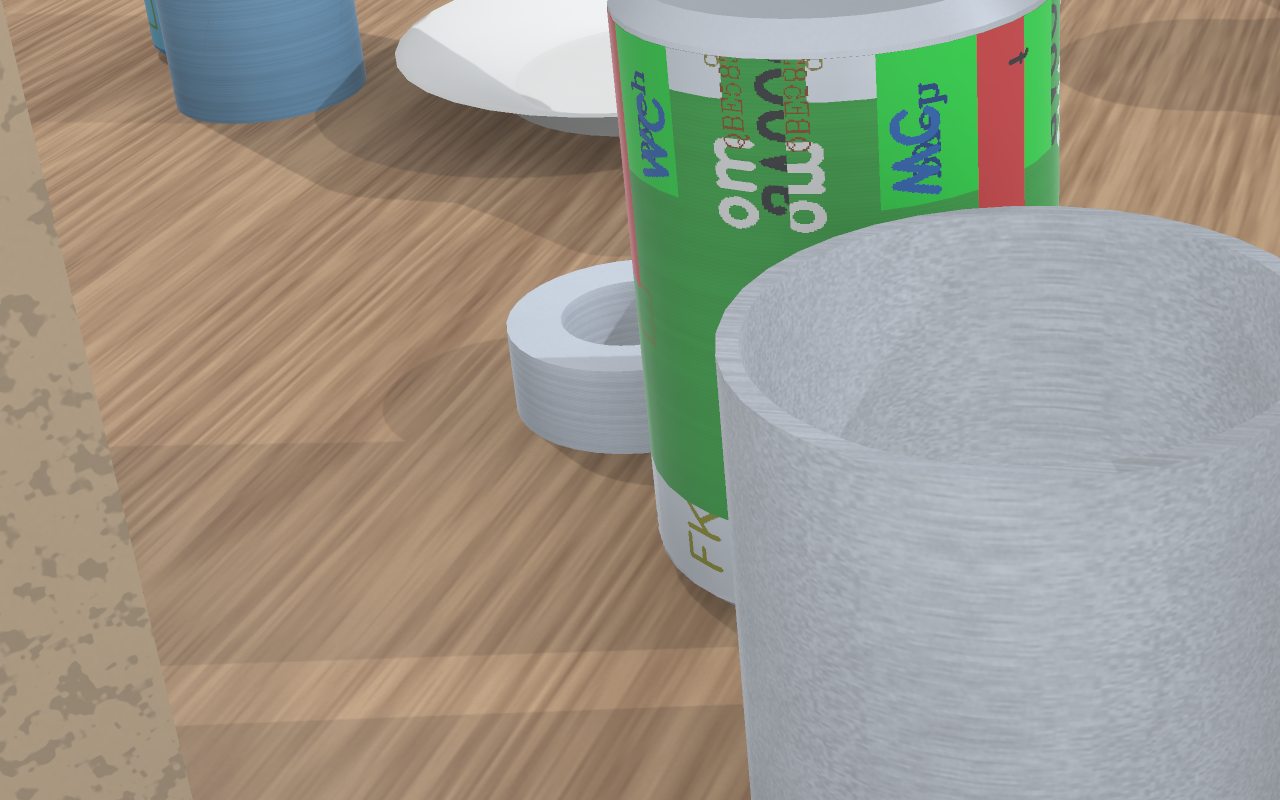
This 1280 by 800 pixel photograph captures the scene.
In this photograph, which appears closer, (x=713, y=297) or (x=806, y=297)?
(x=806, y=297)

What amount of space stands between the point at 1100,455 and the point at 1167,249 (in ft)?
0.12

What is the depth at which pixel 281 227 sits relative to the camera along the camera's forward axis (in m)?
0.55

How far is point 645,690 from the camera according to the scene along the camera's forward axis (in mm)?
349

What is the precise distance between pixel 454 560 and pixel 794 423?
0.514 ft

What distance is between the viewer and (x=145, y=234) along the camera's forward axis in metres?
0.55

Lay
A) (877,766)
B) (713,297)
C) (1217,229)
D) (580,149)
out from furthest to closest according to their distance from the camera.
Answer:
1. (580,149)
2. (1217,229)
3. (713,297)
4. (877,766)

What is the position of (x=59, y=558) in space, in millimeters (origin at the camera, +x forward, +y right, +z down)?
(227, -64, 17)

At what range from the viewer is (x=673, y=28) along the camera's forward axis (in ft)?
1.04

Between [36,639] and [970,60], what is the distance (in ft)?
0.54

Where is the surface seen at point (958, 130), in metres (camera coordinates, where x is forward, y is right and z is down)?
(0.316, 0.049, -0.041)

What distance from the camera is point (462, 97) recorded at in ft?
1.89

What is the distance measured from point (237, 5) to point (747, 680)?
0.39 m

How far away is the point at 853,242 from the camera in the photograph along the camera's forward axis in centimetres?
29.3

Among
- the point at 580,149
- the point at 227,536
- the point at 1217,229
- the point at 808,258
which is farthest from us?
the point at 580,149

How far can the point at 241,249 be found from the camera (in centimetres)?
53.7

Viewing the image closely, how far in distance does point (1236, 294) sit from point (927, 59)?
6.0 cm

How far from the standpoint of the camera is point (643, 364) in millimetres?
367

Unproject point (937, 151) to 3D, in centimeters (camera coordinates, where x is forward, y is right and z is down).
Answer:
(31.6, 4.6, -3.8)

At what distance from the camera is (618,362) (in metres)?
0.42

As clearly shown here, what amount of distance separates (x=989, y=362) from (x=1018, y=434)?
0.01 metres

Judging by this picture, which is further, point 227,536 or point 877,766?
point 227,536
